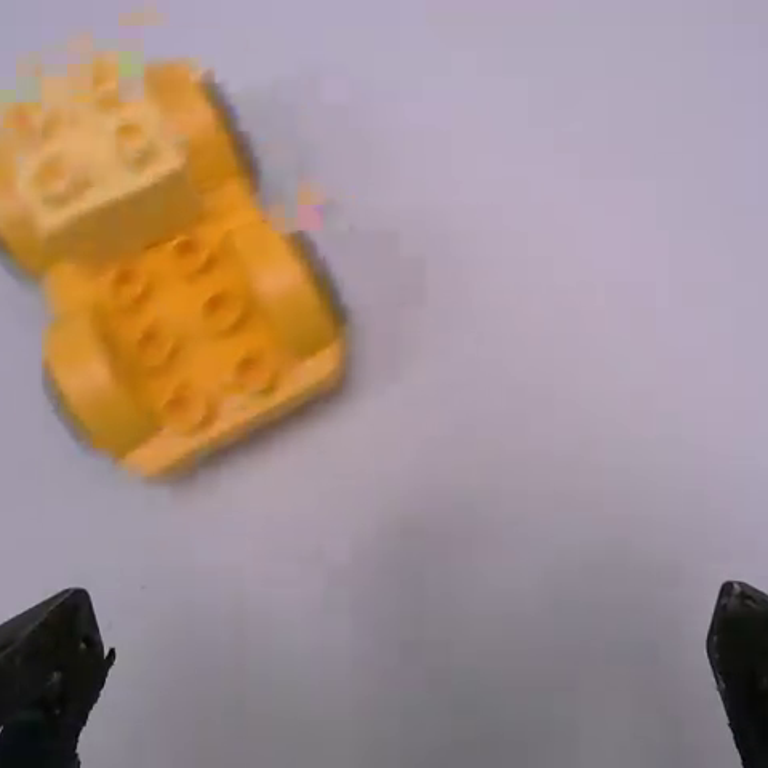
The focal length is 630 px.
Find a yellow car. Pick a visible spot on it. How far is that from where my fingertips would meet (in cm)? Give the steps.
Where the fingertips would meet: pixel (406, 621), depth ≈ 9.5 cm
Yellow car: pixel (199, 327), depth ≈ 13.4 cm
Forward = object depth - fingertip depth = 13.4 - 9.5 = 3.9 cm
Right of the fingertips ≈ -4.4 cm
Down from the fingertips ≈ -4.9 cm
Total distance = √(forward² + right² + down²) = √(3.9² + (-4.4)² + (-4.9)²) = 7.7 cm
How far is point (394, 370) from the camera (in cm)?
15.3
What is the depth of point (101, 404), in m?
0.122
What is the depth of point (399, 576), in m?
0.140
